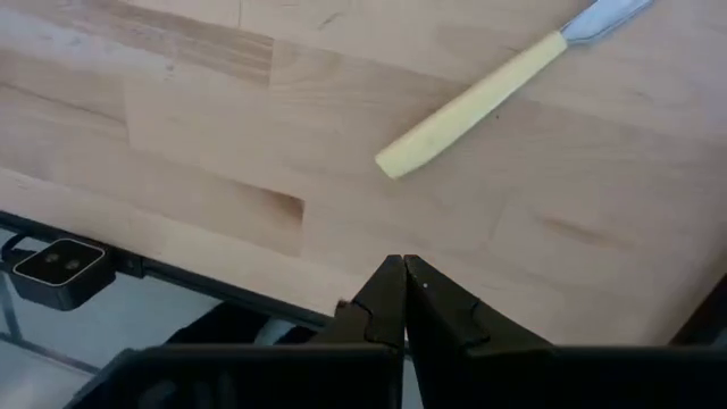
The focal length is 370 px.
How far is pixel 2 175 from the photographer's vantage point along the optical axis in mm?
293

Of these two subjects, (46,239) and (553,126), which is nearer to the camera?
(553,126)

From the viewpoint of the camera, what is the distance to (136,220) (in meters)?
0.28

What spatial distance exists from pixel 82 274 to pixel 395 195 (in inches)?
9.42

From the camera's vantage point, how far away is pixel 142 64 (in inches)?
9.00

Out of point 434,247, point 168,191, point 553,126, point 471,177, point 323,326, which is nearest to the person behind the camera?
point 553,126

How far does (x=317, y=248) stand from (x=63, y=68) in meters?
0.21

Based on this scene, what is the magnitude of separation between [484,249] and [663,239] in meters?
0.10

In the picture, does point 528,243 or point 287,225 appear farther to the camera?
point 287,225

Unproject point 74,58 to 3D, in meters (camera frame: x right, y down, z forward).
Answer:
(-0.189, -0.097, 0.236)

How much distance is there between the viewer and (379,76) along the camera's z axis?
20.3cm

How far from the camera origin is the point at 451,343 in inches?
2.44

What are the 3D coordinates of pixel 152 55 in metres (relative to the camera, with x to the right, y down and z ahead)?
(-0.131, -0.094, 0.225)

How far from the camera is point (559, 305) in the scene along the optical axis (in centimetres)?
24.1

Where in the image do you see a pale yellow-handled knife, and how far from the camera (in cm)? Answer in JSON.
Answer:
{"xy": [492, 96], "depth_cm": 18.8}

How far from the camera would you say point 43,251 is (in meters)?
0.28

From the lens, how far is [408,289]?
0.277 feet

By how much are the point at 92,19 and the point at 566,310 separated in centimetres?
35.2
